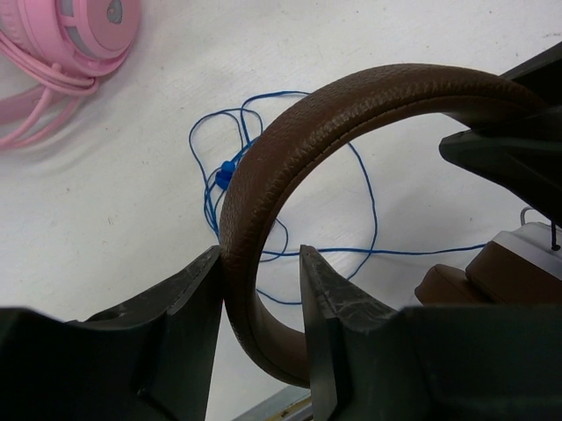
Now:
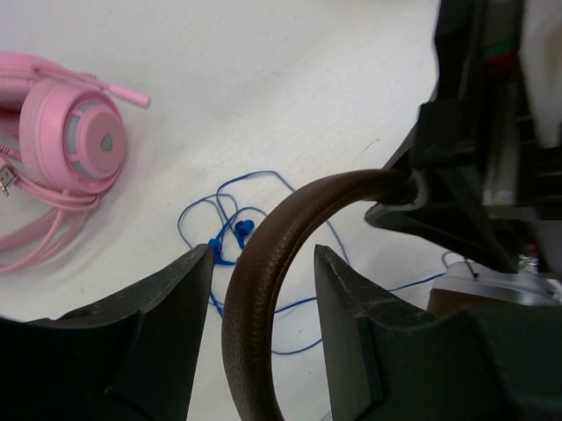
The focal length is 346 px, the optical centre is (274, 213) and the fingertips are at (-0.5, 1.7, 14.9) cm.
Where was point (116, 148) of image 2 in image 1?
[126, 22]
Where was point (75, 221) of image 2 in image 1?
[67, 107]
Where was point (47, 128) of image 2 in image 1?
out of view
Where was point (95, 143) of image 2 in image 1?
[99, 7]
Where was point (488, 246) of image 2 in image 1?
out of view
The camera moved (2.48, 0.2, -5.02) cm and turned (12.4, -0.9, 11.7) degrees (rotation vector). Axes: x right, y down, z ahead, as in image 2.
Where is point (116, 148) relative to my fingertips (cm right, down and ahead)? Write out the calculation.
Match in image 1: (126, 22)
Lens distortion: small
Without the rotation = (126, 22) rotated by (-12.4, 0.9, -11.7) degrees = (118, 140)
Shift in y = 140 - 148 = -8 px, too small to triangulate
Depth by eye ~ 32.6 cm
Right of the camera = (x - centre x) * depth / focal length = (116 - 274) * 32.6 / 346 = -14.9 cm
Down from the camera = (y - centre y) * depth / focal length = (148 - 213) * 32.6 / 346 = -6.1 cm
From the fingertips = (right, down, depth) - fingertips = (-14.9, -6.1, 32.6) - (-0.5, 1.7, 14.9) = (-14.4, -7.8, 17.7) cm
Between the fingers? no
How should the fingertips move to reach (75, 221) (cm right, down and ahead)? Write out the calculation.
Match in image 1: (67, 107)
Lens distortion: small
Without the rotation = (67, 107) rotated by (-12.4, 0.9, -11.7) degrees = (71, 226)
Shift in y = 226 - 221 = 5 px, too small to triangulate
Depth by eye ~ 32.8 cm
Right of the camera = (x - centre x) * depth / focal length = (75 - 274) * 32.8 / 346 = -18.9 cm
Down from the camera = (y - centre y) * depth / focal length = (221 - 213) * 32.8 / 346 = 0.8 cm
From the fingertips = (right, down, depth) - fingertips = (-18.9, 0.8, 32.8) - (-0.5, 1.7, 14.9) = (-18.4, -0.9, 17.9) cm
Between the fingers? no
